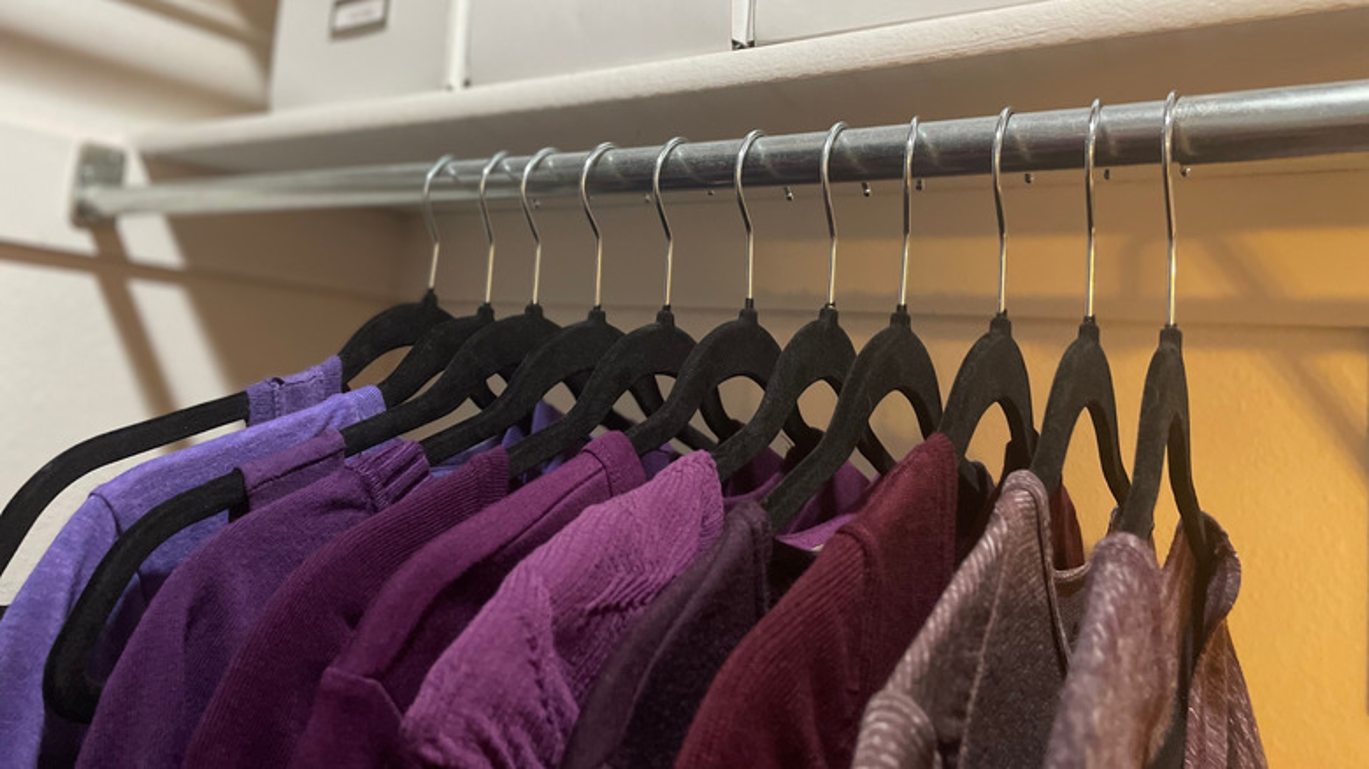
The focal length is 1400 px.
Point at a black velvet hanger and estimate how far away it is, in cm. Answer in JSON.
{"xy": [867, 374], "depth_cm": 61.7}
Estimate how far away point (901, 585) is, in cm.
55.3
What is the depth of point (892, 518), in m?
0.548
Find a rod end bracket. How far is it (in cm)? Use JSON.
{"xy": [95, 176], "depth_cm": 96.0}
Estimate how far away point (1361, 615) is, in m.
0.729
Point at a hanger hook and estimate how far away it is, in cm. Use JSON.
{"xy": [1169, 195], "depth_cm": 60.1}
